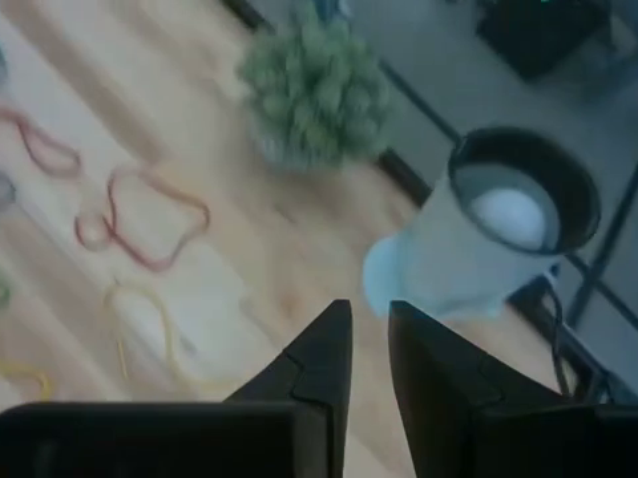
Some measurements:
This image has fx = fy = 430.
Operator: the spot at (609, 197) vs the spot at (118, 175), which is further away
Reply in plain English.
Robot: Ranking the spot at (609, 197) and the spot at (118, 175) by depth, the farther comes out as the spot at (609, 197).
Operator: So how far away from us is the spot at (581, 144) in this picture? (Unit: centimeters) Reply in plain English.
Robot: From the lens, the spot at (581, 144) is about 238.6cm away.
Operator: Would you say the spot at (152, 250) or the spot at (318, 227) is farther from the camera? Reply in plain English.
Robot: Of the spot at (152, 250) and the spot at (318, 227), the one sitting further away is the spot at (318, 227).
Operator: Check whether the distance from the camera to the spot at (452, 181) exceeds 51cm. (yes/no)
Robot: no
